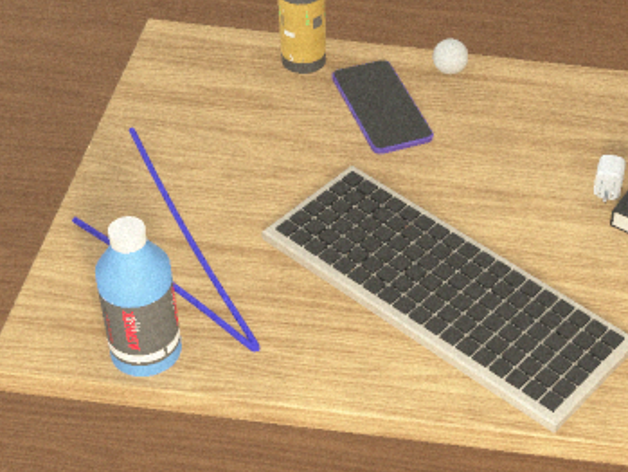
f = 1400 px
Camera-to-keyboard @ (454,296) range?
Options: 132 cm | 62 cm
132 cm
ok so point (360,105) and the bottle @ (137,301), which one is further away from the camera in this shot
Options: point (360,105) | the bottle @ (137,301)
point (360,105)
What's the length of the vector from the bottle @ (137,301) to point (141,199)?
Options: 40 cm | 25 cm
25 cm
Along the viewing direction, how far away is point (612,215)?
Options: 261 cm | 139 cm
139 cm
